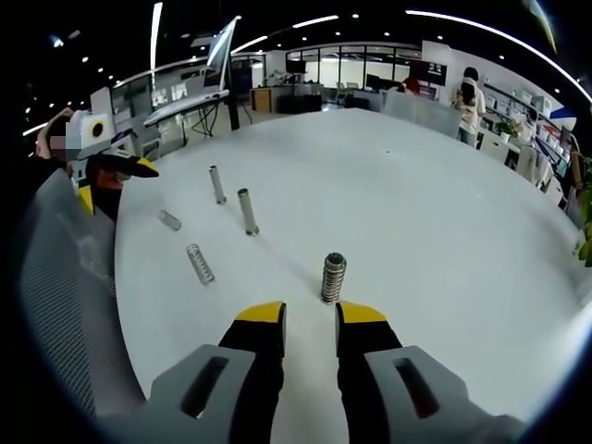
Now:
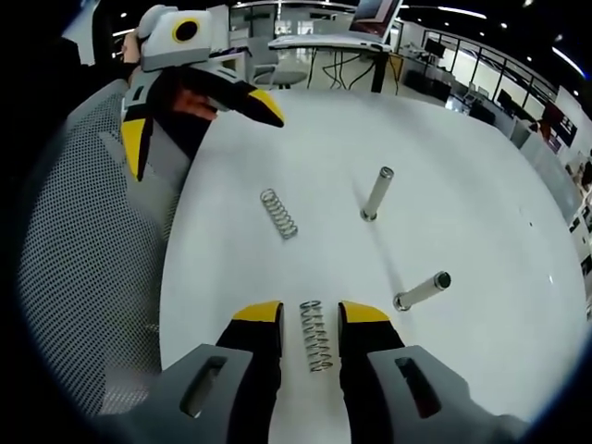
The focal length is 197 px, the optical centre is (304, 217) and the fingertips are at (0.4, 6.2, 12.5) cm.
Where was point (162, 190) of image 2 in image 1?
[100, 251]
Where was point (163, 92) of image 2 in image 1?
[90, 173]
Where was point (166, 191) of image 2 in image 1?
[103, 253]
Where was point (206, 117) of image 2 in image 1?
[117, 188]
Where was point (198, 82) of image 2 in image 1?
[108, 163]
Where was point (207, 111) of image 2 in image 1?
[116, 183]
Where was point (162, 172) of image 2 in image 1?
[99, 233]
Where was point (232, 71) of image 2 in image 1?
[125, 151]
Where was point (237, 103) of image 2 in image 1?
[134, 169]
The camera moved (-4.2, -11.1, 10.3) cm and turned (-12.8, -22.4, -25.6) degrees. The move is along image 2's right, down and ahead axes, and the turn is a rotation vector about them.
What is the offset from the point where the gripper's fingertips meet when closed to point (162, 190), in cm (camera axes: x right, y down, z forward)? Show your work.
Same point in image 1: (100, 251)
Lens distortion: too large to triangulate
Depth by eye ≈ 18.4 cm
Right of the camera ≈ -16.5 cm
Down from the camera ≈ -3.2 cm
From the fingertips = (right, down, depth) − fingertips = (-16.5, -3.2, 18.4) − (0.4, 6.2, 12.5) = (-16.9, -9.4, 5.9) cm
Would the fingertips close on that exact spot? no
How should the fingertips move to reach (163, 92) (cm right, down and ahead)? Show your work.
Same point in image 1: (90, 173)
Lens distortion: too large to triangulate
Depth by eye ≈ 14.4 cm
Right of the camera ≈ -15.9 cm
Down from the camera ≈ -14.2 cm
From the fingertips = (right, down, depth) − fingertips = (-15.9, -14.2, 14.4) − (0.4, 6.2, 12.5) = (-16.3, -20.4, 1.9) cm
Would the fingertips close on that exact spot? no
